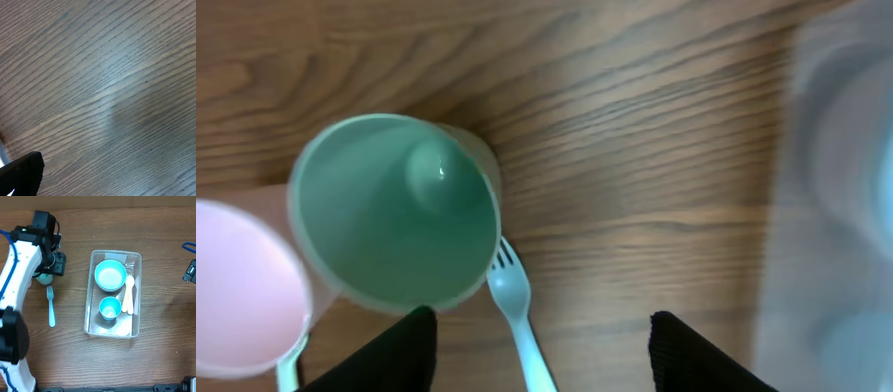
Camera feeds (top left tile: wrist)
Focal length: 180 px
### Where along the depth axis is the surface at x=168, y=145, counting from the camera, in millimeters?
241 millimeters

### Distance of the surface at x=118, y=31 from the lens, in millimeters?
245 millimeters

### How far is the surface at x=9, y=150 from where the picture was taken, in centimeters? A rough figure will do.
30 centimeters

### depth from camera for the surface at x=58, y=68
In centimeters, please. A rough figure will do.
27 centimeters

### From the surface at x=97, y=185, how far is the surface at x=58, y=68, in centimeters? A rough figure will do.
18 centimeters

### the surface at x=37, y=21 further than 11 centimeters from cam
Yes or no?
yes

